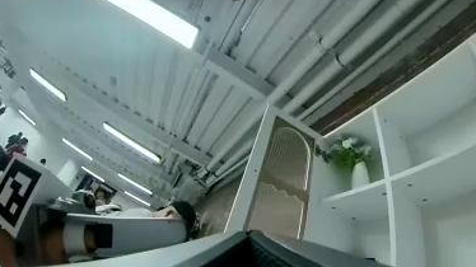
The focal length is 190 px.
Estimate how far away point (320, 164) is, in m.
0.77
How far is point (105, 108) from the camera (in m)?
2.74
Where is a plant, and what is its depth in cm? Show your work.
Position in the image: (349, 151)
Endpoints: (331, 160), (366, 144)
Size in the image = sqrt((366 - 331)**2 + (160 - 144)**2) = 38 px
Physical size ~ 16.5 cm
Distance from the camera = focal length * physical size / size in the image = 190 * 16.5 / 38 = 82.5 cm
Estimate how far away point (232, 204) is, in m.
2.28
